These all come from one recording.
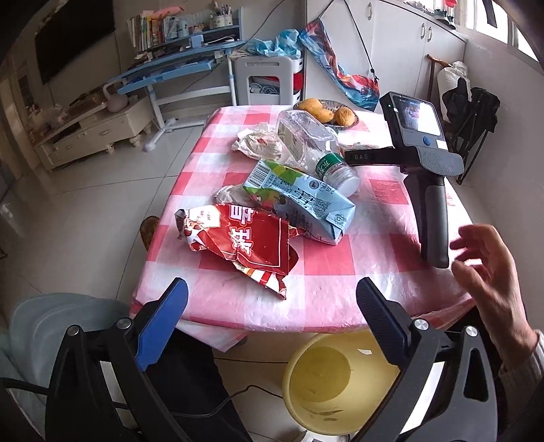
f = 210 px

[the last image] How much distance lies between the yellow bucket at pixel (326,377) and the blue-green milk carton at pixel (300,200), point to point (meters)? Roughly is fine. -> 0.48 metres
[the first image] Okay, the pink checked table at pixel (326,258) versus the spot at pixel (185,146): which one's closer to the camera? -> The pink checked table at pixel (326,258)
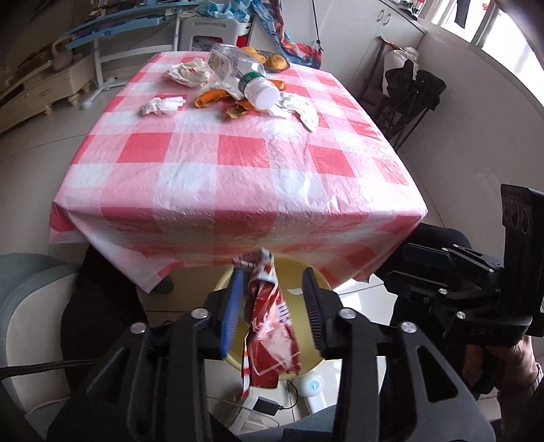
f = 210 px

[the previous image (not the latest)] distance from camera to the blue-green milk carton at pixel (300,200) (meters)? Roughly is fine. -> 0.23 metres
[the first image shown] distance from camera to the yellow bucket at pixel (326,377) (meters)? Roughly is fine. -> 0.42 metres
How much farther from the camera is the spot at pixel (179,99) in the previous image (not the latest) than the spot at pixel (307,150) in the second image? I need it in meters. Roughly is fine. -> 0.89 metres
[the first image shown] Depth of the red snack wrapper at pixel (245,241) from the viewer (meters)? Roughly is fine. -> 0.22 metres
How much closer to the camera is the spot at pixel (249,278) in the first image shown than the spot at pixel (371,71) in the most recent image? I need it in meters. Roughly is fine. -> 0.89 metres
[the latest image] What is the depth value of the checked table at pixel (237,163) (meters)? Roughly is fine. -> 0.21 metres
